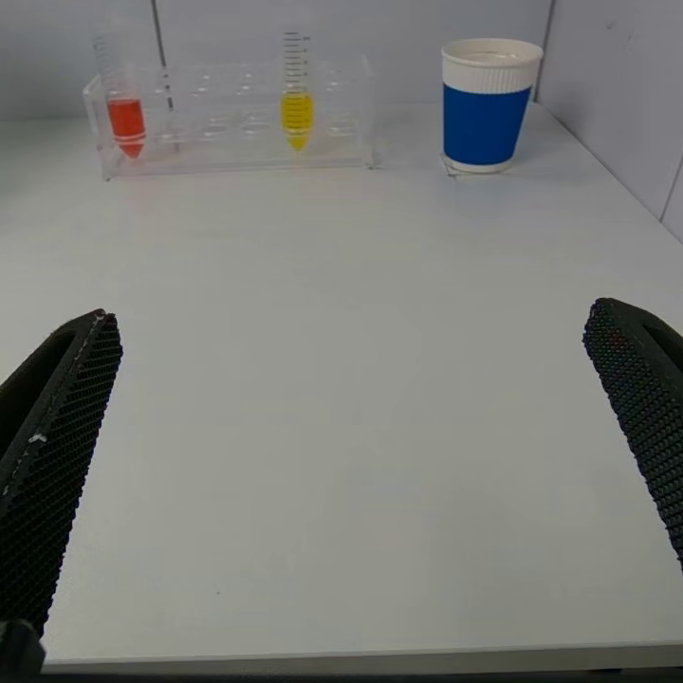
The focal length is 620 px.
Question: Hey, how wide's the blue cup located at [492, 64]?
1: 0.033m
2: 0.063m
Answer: 2

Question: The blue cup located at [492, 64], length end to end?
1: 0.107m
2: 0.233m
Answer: 1

